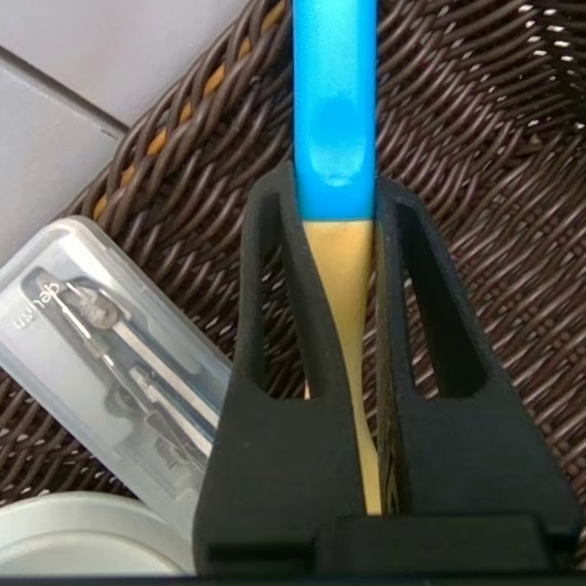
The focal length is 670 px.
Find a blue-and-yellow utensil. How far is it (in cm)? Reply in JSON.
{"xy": [335, 48], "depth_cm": 11.7}
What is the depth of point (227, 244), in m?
0.192
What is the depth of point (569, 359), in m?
0.190
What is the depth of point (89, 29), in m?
0.151
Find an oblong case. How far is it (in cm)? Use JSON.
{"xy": [111, 359], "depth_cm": 15.2}
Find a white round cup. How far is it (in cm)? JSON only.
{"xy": [56, 546], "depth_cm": 18.6}
